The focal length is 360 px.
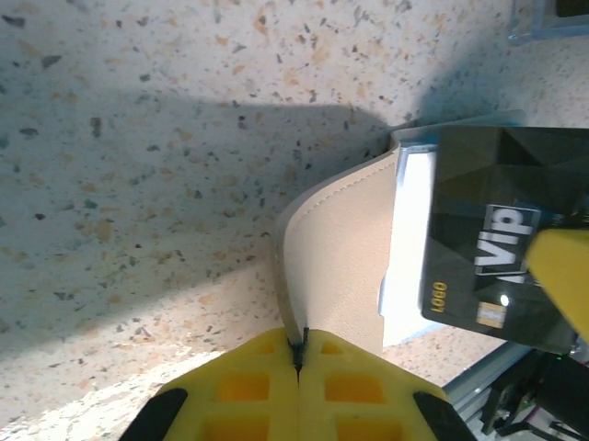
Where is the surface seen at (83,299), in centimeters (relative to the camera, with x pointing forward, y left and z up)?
(8.9, 5.3, -2.0)

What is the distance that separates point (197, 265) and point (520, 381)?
396mm

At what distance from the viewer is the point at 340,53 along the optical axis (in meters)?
0.107

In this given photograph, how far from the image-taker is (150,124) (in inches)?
3.29

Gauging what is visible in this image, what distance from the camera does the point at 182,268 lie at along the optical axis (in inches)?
4.02

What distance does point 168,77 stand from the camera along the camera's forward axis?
0.270 ft

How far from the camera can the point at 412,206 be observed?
0.137 m

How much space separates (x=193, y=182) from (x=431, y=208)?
0.092m

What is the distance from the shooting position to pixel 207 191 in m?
0.098

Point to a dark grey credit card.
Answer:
(497, 248)

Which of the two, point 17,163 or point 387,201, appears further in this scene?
point 387,201

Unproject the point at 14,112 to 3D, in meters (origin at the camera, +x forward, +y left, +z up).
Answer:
(0.069, 0.054, 0.021)

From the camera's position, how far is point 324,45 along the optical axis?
0.103m

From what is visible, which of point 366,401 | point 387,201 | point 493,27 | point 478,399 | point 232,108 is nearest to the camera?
point 366,401

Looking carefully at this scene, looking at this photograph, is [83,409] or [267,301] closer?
[83,409]

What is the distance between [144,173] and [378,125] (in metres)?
0.080

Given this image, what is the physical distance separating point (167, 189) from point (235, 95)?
3.0 cm

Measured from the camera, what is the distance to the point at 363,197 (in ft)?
0.342
